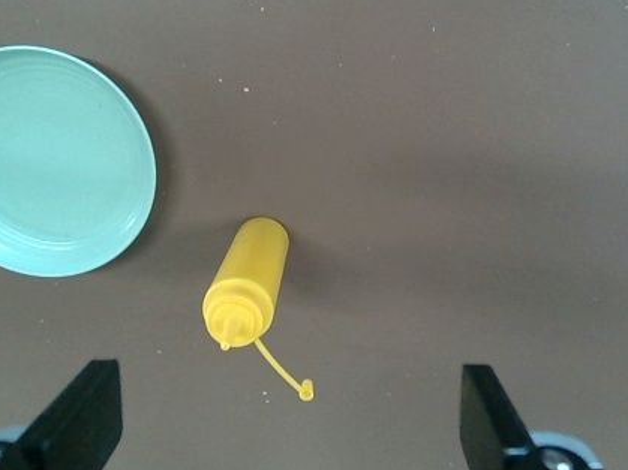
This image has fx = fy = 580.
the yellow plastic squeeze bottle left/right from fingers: 47 millimetres to the left
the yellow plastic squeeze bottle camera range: 380 millimetres
